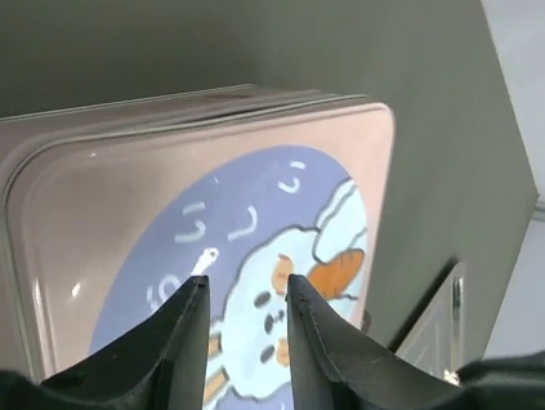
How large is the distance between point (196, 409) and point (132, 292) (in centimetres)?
7.6

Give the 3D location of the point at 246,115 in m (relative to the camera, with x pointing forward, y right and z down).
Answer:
(0.204, -0.011, -0.036)

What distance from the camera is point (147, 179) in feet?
0.563

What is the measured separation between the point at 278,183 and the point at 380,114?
7.5 cm

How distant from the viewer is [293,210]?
0.234 m

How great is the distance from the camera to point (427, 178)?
20.56 inches

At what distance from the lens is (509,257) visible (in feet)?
2.897

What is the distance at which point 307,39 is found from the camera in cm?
32.4

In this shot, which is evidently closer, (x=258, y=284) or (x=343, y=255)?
(x=258, y=284)

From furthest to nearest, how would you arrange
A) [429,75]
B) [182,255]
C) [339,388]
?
[429,75]
[182,255]
[339,388]

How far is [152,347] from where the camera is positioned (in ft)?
0.294

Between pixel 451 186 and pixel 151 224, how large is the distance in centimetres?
47.3

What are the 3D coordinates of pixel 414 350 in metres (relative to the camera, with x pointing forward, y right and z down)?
(0.601, 0.168, 0.173)

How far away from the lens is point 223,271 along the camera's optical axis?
0.686 ft

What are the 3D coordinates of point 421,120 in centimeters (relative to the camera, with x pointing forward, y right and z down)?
(48.4, 14.0, -7.9)

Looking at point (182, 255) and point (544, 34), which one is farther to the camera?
point (544, 34)

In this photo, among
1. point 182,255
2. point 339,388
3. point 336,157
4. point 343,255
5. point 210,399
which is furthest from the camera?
point 343,255

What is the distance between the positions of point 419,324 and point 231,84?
0.420 metres

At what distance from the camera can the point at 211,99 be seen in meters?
0.236

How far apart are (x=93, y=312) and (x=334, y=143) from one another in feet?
0.442

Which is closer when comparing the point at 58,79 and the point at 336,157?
the point at 58,79

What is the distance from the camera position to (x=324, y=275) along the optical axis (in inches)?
10.36
